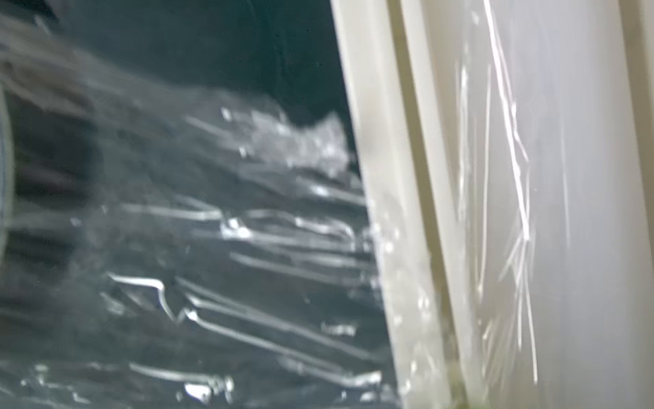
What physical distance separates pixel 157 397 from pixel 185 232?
0.057 metres

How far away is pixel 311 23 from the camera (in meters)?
0.174

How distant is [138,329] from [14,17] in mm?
106

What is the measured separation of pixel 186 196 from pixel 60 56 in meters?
0.059

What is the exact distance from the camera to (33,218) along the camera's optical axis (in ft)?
0.622

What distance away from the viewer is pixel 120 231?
0.187 m

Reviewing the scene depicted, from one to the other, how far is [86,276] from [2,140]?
0.163 feet

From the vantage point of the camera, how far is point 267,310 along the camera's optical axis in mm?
184

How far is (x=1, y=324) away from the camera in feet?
0.636

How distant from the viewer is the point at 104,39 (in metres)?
0.183

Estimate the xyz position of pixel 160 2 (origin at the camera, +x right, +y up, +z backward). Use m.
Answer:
(-0.054, 0.065, -0.180)

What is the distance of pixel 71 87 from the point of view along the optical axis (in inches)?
7.28

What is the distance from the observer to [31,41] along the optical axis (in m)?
0.185

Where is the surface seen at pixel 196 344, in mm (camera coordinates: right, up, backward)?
(-44, -47, -188)

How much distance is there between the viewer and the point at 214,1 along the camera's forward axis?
0.177m

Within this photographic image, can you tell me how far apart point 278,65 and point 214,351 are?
0.100 meters

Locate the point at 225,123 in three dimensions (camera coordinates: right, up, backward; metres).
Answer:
(-0.033, 0.027, -0.180)
